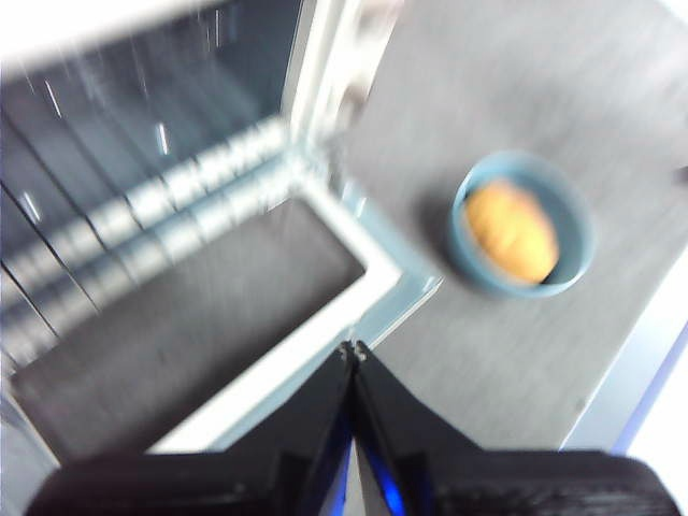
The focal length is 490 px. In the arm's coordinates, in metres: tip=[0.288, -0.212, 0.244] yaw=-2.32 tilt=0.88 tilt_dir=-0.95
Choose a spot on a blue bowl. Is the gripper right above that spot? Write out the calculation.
Blue bowl: at (521, 169)
Going straight down, the gripper lands at: (274, 469)
Offset right in the picture ≈ 0.200 m
Offset up in the picture ≈ 0.245 m
Picture right, in the arm's axes = (cos(yaw), sin(yaw)) = (cos(-2.32), sin(-2.32)) = (-0.681, -0.732)
Picture up, in the arm's axes = (-sin(yaw), cos(yaw)) = (0.732, -0.681)
Move = offset right × picture right + offset up × picture up = 0.200 × (-0.681, -0.732) + 0.245 × (0.732, -0.681) = (0.043, -0.313) m
New position = tip + move = (0.288, -0.212) + (0.043, -0.313) = (0.331, -0.525) m
Length of the move = √(0.043² + (-0.313)²) = 0.316 m
Lined up (within 0.02 m)? 0.316 ≥ 0.02, so no
